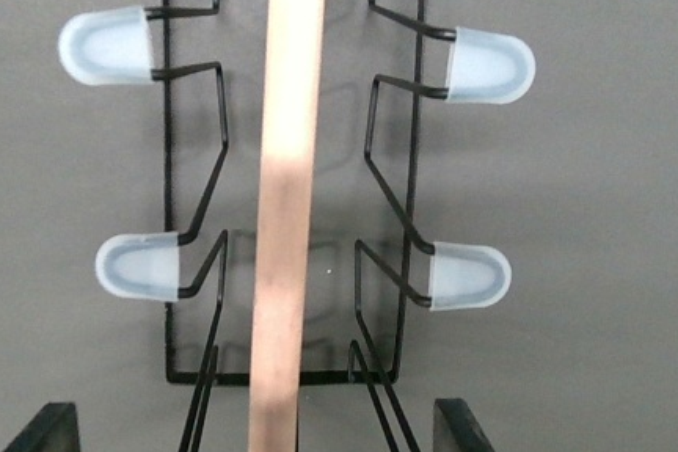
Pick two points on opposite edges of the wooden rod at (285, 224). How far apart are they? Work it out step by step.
True span ≈ 1.2 cm
Edge pixels: (258, 223), (308, 226)
Span in the image = √((308 - 258)² + (226 - 223)²) = 50 px
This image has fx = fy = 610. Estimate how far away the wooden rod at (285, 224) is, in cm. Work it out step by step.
Distance = focal length · true span / span in the image = 610 · 1.2 / 50 = 14.6 cm
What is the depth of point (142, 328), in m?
0.34
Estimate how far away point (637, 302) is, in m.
0.34
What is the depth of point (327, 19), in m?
0.31
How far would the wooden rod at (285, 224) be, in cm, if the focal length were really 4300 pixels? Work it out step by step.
Distance = focal length · true span / span in the image = 4300 · 1.2 / 50 = 103.2 cm
